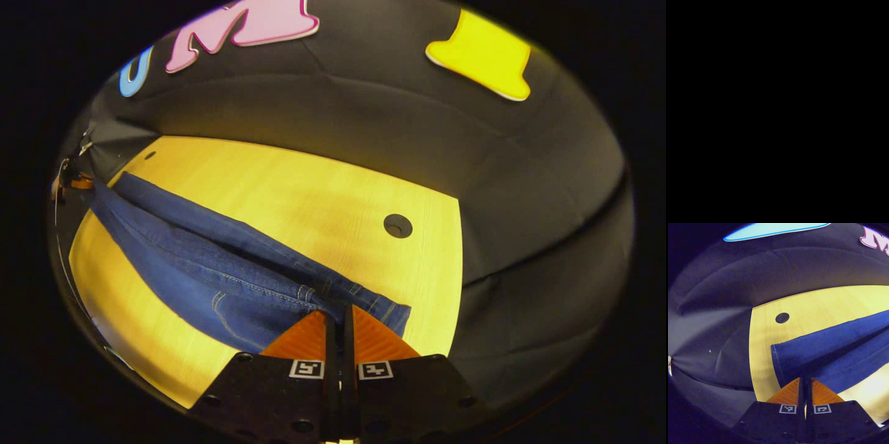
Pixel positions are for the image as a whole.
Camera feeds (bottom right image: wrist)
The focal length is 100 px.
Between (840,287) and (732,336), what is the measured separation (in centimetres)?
60.3

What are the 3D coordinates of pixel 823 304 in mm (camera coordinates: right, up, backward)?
(167, 133, -338)

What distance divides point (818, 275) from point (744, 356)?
0.538m

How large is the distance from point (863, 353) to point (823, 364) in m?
0.125

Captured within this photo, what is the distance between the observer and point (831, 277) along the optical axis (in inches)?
11.41

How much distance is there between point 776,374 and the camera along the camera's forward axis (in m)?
0.251

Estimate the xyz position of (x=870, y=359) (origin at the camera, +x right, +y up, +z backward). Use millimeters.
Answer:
(246, -83, -170)

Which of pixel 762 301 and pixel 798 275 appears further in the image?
pixel 762 301

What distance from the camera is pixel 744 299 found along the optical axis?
35.0 centimetres

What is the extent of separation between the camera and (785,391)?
9.5 cm

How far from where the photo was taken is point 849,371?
181mm

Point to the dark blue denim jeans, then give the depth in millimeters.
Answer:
[851,345], 217 millimeters

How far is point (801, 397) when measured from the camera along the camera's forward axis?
79 mm

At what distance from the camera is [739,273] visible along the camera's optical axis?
0.222 m

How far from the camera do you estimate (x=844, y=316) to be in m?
0.279

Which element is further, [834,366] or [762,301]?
[762,301]

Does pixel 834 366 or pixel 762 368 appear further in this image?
pixel 762 368

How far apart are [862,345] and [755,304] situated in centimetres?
44.1
